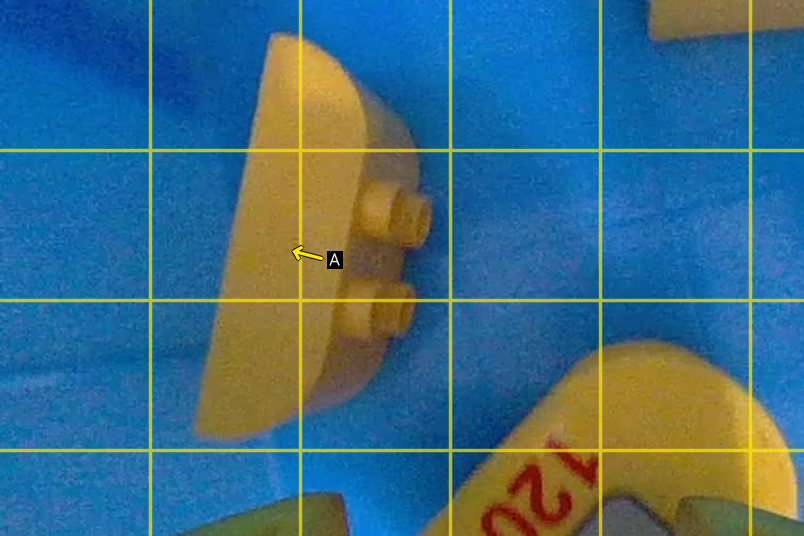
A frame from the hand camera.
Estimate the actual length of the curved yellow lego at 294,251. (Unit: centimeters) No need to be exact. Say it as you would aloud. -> five centimetres
